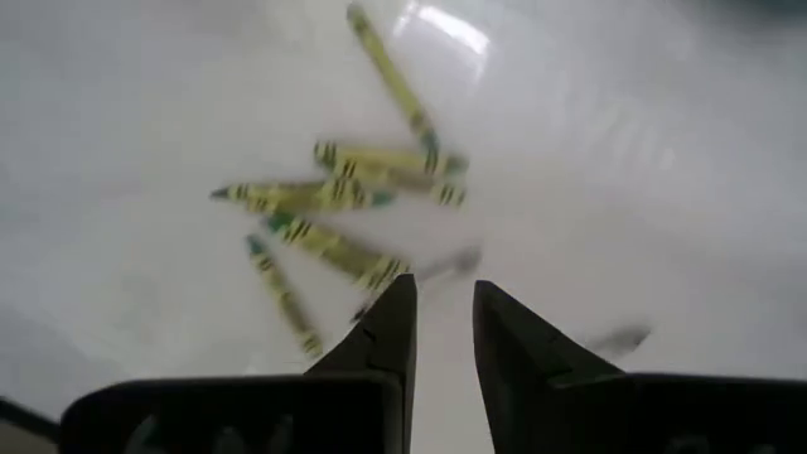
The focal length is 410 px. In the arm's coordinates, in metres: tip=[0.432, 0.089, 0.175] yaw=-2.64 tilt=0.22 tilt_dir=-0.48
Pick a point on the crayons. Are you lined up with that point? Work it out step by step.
Crayons: pixel (354, 194)
Going straight down, the gripper lands at: (453, 216)
Gap right in the image: about -0.061 m
Gap up in the image: about 0.014 m
Image right, in the arm's axes = (cos(yaw), sin(yaw)) = (cos(-2.64), sin(-2.64)) = (-0.877, -0.481)
Image up, in the arm's axes = (-sin(yaw), cos(yaw)) = (0.481, -0.877)
Move = gap right * image right + gap up * image up = -0.061 * (-0.877, -0.481) + 0.014 * (0.481, -0.877) = (0.060, 0.017) m
New position = tip + move = (0.432, 0.089) + (0.060, 0.017) = (0.492, 0.106) m
Length of the move = sqrt(0.060^2 + 0.017^2) = 0.062 m
Lined up (within 0.02 m)? 0.062 >= 0.02, so no
